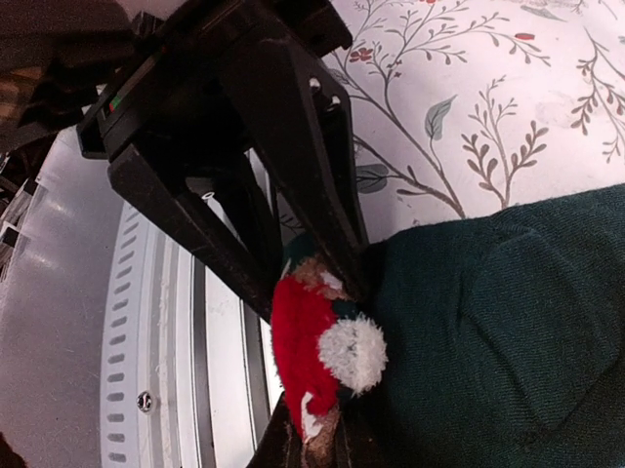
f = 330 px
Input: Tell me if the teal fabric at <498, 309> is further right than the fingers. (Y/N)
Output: Y.
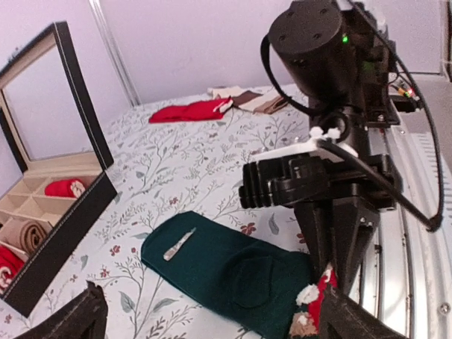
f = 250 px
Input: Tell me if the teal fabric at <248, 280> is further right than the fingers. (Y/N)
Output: Y.
